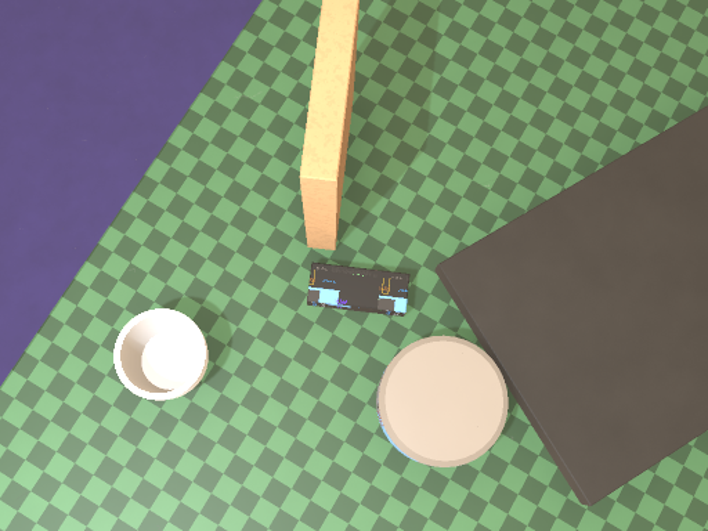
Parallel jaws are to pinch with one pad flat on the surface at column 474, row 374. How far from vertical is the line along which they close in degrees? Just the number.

0

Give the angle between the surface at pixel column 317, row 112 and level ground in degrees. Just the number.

1

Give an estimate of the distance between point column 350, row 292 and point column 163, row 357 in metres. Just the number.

0.13

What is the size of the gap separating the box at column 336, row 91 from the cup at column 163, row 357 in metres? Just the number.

0.09

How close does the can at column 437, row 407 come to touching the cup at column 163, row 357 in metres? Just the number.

0.11

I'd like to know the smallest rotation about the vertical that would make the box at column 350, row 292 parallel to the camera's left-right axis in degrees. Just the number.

7

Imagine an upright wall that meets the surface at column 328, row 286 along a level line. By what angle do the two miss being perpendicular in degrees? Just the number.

0

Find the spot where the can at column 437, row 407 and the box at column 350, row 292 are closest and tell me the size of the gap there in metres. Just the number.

0.02

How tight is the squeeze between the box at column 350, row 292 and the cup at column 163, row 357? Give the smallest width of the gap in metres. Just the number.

0.07

